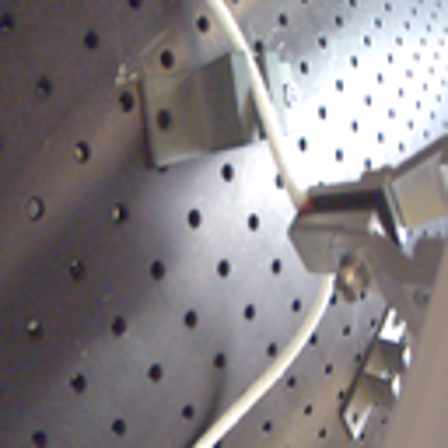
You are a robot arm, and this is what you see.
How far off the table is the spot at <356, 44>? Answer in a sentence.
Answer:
Relative to the table, the height of the spot at <356, 44> is 0.0 cm.
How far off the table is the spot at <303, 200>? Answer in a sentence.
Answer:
The spot at <303, 200> is 4.5 cm above the table.
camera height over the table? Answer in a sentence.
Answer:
The lens's height over the table is 14.4 cm.
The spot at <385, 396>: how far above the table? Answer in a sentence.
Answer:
Measured up from the table, the spot at <385, 396> is at 2.1 cm.
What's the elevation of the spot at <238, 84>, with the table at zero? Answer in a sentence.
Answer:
The spot at <238, 84> is 2.9 cm above the table.
